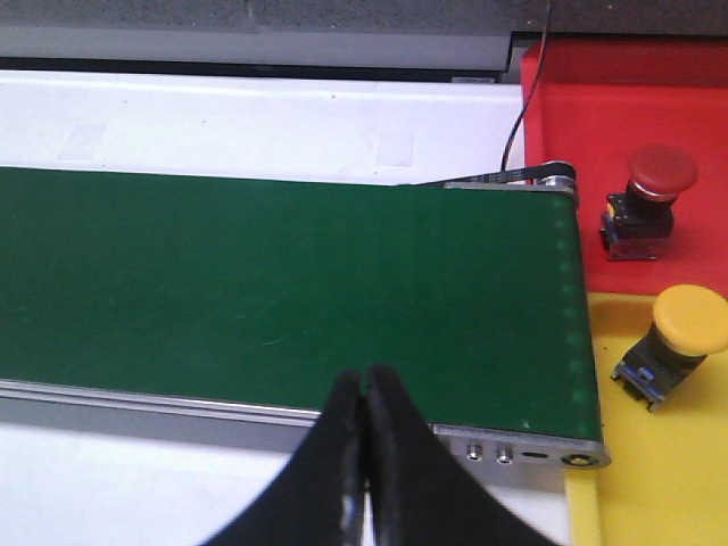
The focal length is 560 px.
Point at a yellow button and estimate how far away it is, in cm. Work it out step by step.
Pixel: (683, 330)
Edge pixels: (689, 284), (689, 355)
Apparent size = 355 - 284 = 71 px
True size ≈ 3.7 cm
Depth = focal length × true size / apparent size = 560 × 3.7 / 71 = 29.2 cm
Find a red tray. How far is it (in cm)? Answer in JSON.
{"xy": [614, 92], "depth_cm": 48.4}
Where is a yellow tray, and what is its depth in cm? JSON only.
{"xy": [671, 479], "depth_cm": 30.3}
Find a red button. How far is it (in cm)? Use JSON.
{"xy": [654, 183], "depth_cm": 32.7}
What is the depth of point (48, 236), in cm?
35.1
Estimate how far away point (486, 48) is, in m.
0.494
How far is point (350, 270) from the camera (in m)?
0.317
